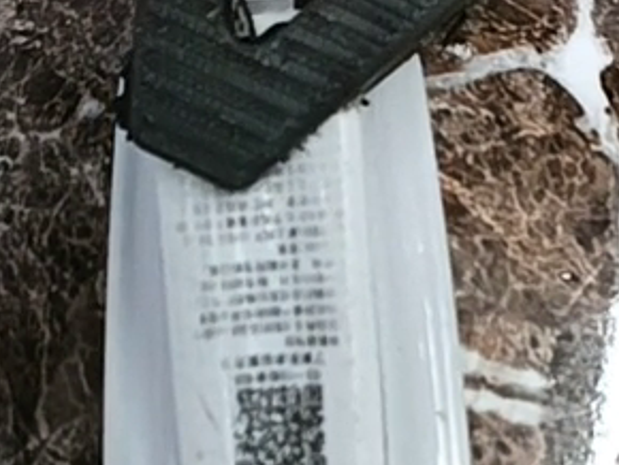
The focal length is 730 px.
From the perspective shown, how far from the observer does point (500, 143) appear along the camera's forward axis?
128mm

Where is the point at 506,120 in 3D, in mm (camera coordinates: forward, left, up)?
(130, -36, 21)

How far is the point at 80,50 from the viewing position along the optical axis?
137 millimetres

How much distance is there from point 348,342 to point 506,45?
81 mm

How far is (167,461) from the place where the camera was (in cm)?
8.6

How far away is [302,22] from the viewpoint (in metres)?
0.07

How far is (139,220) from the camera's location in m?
0.10

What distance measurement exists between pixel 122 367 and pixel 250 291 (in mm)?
26

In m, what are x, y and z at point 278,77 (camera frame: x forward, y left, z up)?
(0.074, 0.003, 0.016)

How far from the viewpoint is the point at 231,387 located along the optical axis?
0.08 metres

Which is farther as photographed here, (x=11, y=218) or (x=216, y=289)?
(x=11, y=218)

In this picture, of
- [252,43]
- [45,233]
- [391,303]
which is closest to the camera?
[252,43]

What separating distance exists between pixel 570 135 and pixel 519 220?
0.02 m

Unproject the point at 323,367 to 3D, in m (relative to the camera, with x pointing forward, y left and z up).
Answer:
(0.083, -0.002, -0.015)

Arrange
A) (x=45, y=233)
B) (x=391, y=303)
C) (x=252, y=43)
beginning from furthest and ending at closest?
(x=45, y=233) > (x=391, y=303) > (x=252, y=43)

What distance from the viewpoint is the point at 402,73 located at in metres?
0.11

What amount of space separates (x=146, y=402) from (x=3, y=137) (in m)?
0.07

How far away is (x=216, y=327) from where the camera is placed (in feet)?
0.27

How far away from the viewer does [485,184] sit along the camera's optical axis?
0.12 m

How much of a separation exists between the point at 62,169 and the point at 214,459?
66 mm

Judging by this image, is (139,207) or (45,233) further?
(45,233)

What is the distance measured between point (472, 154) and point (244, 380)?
6.5 cm
